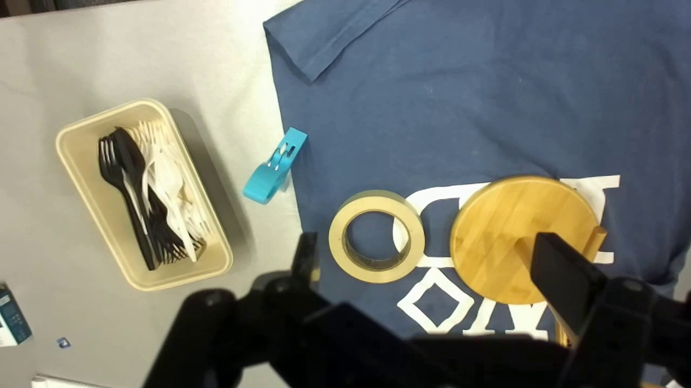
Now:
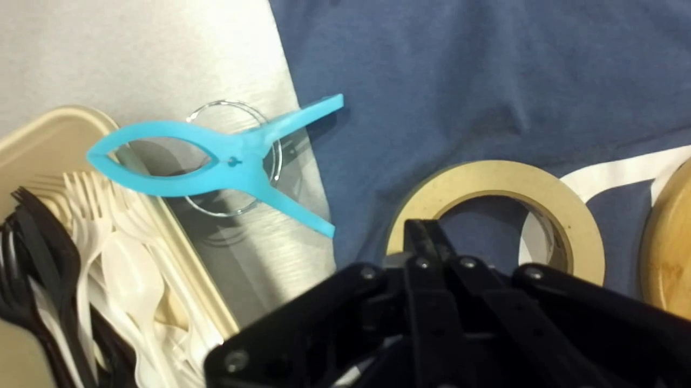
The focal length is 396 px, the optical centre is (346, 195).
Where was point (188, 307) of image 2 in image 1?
[193, 195]
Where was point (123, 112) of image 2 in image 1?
[169, 91]
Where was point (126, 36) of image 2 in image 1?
[173, 52]
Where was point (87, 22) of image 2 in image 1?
[153, 39]
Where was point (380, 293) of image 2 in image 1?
on the gripper
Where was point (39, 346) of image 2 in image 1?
[122, 197]
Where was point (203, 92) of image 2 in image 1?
[210, 89]
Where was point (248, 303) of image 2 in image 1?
[222, 197]
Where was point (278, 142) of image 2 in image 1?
hidden
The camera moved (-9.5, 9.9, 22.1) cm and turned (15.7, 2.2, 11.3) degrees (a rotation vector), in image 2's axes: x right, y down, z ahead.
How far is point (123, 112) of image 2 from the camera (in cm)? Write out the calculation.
In image 1: (169, 91)
Lens distortion: small
Without the rotation = (169, 91) rotated by (-15.7, -2.2, -11.3) degrees = (148, 238)
Shift in y = 238 - 112 = 126 px
Pixels from centre = 238 - 195 = 43 px
Depth = (focal length * move down - pixels from centre * move ahead) / shift = (396 * 9.9 - 43 * 22.1) / 126 = (3920.4 - 950.3) / 126 = 2970.1 / 126 = 23.6 cm
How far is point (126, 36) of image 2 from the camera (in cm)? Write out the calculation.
In image 1: (173, 52)
Lens distortion: small
Without the rotation = (173, 52) rotated by (-15.7, -2.2, -11.3) degrees = (150, 200)
Shift in y = 200 - 36 = 164 px
Pixels from centre = 200 - 195 = 5 px
Depth = (focal length * move down - pixels from centre * move ahead) / shift = (396 * 9.9 - 5 * 22.1) / 164 = (3920.4 - 110.5) / 164 = 3809.9 / 164 = 23.2 cm
